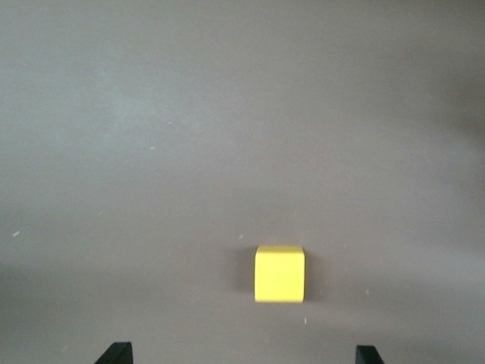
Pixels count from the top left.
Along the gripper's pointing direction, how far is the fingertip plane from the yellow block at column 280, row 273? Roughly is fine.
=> approximately 22 centimeters
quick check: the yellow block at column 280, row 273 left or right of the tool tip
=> right
